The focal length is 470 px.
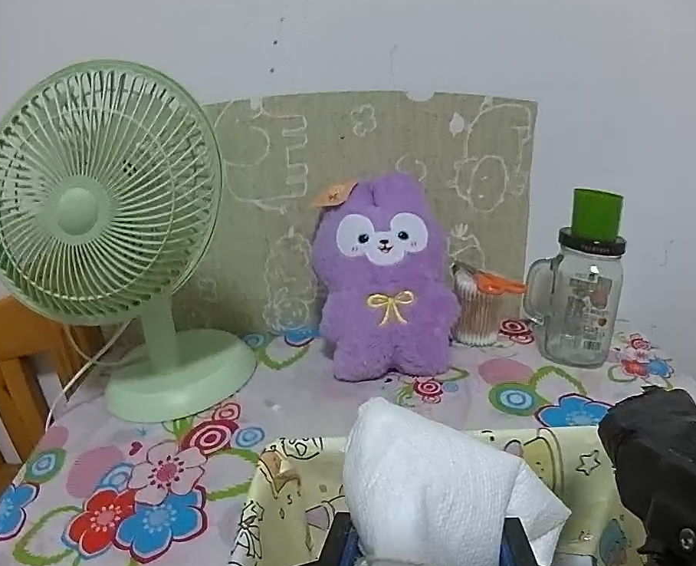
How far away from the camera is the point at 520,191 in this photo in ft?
1.788

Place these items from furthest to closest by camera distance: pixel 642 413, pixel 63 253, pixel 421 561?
pixel 63 253
pixel 642 413
pixel 421 561

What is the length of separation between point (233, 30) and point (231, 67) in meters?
0.047

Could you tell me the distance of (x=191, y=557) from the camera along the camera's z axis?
256 mm

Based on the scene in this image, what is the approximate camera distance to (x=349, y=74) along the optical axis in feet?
1.651

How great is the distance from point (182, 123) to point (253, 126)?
8.03 inches

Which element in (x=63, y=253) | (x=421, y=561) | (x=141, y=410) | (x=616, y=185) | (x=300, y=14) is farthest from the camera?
(x=616, y=185)

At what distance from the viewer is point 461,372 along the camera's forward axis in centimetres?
45.6

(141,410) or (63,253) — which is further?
(141,410)

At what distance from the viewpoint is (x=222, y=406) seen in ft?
1.407

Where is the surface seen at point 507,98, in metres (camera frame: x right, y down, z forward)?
(0.174, -0.228, 0.511)

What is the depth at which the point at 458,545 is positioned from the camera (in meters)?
0.086

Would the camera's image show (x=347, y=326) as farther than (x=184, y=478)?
Yes

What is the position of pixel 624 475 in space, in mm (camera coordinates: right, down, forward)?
(77, 51, 107)

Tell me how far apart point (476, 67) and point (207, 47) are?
0.304 meters

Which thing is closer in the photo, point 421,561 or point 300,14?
point 421,561

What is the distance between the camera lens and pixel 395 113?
0.518 m

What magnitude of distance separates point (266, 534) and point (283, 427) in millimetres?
219

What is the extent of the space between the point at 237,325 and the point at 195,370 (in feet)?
0.450

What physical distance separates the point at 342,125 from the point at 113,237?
29.1cm

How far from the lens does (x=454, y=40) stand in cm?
49.0

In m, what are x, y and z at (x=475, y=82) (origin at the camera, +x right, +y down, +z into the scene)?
(0.135, -0.242, 0.506)

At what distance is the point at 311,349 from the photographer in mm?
529
